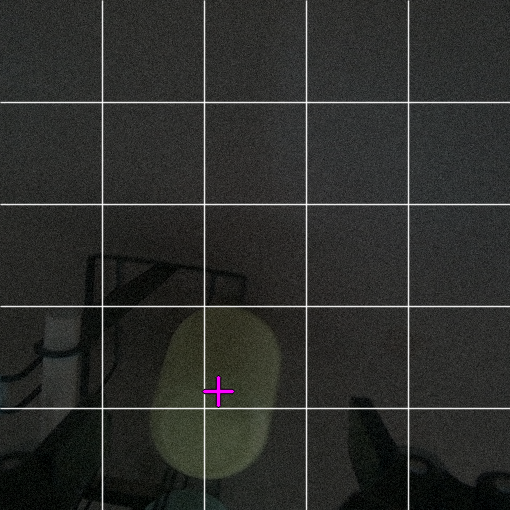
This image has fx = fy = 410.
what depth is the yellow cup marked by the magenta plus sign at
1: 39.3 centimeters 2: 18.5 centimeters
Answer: 2
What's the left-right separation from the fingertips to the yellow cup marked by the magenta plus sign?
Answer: Left 0.8 centimeters.
